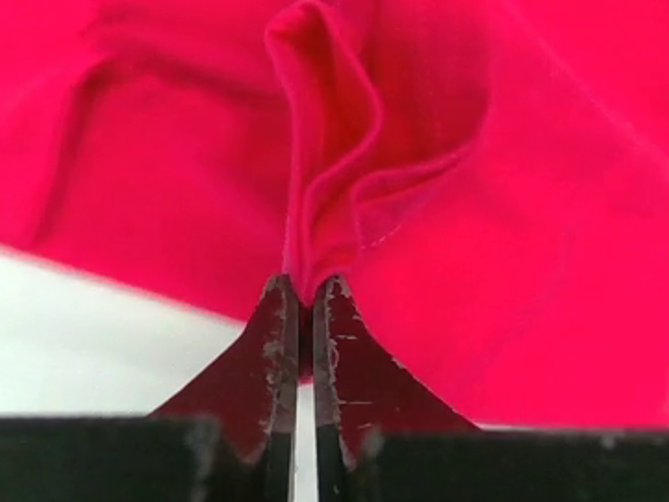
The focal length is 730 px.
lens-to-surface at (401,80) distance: 9 inches.
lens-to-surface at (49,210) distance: 12 inches.
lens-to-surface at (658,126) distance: 9 inches.
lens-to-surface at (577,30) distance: 9 inches.
